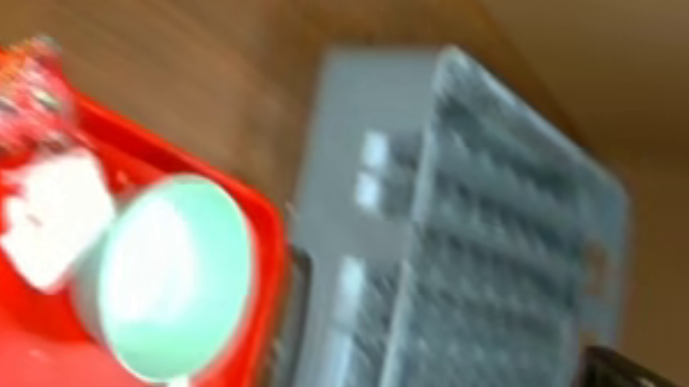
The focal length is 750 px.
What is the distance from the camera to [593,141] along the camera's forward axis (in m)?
1.126

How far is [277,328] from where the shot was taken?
0.575 m

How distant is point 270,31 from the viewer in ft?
1.805

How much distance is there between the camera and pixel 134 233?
452mm

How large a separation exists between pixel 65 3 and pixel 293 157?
23.5cm

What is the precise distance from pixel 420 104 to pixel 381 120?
3.2 centimetres

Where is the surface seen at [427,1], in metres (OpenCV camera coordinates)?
(0.078, -0.187, 0.736)

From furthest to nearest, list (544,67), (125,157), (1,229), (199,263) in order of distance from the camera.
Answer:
(544,67) > (199,263) > (125,157) > (1,229)

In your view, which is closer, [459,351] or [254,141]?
[254,141]

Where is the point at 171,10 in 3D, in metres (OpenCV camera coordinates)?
(-0.112, -0.119, 0.467)

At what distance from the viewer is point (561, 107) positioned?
1037mm

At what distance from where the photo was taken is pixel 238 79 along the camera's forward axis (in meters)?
0.526

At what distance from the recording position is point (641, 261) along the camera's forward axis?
1.101 m

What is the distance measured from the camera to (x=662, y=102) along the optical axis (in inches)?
37.98

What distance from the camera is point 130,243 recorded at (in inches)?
17.78

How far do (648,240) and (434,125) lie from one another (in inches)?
25.84

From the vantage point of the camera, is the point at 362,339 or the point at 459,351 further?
the point at 459,351

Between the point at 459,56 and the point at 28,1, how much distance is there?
32.0 centimetres

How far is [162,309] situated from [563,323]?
0.611 meters

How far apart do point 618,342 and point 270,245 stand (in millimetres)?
687

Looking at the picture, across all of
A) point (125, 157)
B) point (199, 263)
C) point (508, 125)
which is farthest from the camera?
point (508, 125)

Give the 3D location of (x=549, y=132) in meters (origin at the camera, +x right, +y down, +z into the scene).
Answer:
(0.186, -0.059, 0.736)

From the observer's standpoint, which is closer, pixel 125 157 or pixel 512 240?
pixel 125 157
